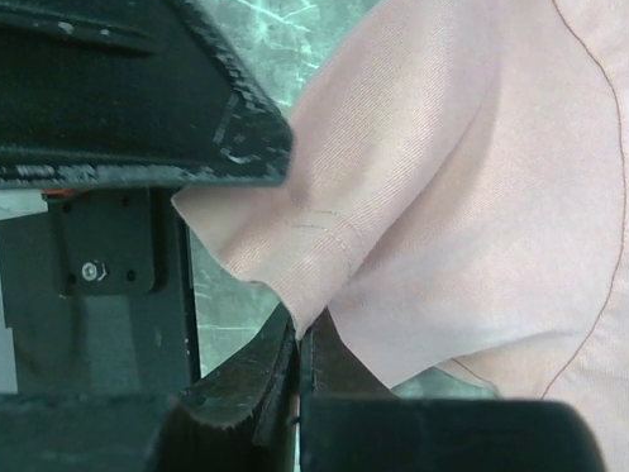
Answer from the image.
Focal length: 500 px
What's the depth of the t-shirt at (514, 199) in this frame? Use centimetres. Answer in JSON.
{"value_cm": 19.4}
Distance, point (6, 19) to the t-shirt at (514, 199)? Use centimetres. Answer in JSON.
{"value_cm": 17.3}
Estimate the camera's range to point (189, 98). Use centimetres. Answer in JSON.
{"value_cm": 9.2}
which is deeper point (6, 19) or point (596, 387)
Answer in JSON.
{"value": "point (596, 387)"}
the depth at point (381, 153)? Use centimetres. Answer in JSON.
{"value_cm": 14.8}
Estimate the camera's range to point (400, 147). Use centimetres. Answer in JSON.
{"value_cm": 14.9}
